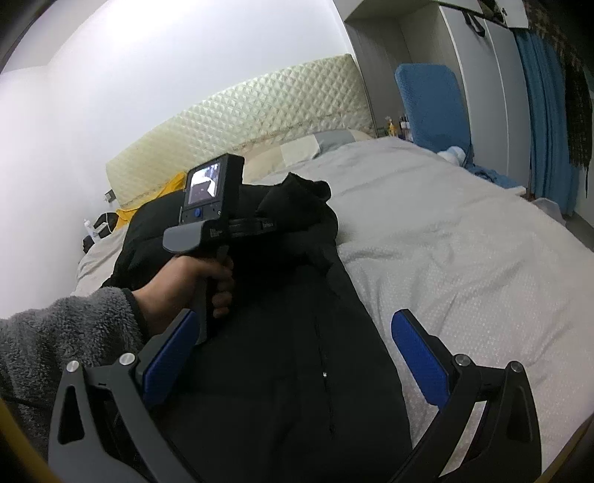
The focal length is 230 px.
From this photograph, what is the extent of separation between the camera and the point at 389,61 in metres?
0.920

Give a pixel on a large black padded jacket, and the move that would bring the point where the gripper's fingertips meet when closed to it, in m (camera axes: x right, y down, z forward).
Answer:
[282,334], offset (-0.014, 0.060, 0.104)

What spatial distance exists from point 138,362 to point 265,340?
0.179m

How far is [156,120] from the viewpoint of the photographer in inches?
42.61

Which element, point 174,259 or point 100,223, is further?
point 100,223

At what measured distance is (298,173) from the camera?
0.788 m

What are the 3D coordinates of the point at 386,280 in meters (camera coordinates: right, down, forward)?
(0.126, 0.049, 0.294)

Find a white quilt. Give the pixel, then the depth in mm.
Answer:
(464, 238), 303 mm

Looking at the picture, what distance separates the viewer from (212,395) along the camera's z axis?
17.6 centimetres

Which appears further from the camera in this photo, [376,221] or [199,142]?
[199,142]

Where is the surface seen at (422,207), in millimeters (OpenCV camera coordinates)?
(261, -77, 411)

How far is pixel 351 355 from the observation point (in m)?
0.185

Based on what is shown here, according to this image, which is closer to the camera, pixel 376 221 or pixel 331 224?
pixel 331 224

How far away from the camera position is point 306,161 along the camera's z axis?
2.831ft

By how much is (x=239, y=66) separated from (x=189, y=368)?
54.87 inches

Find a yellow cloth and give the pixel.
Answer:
(168,188)

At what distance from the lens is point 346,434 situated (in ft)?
0.409

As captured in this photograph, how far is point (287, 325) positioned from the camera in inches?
9.60

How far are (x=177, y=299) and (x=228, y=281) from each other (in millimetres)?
65

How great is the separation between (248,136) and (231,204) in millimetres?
1068
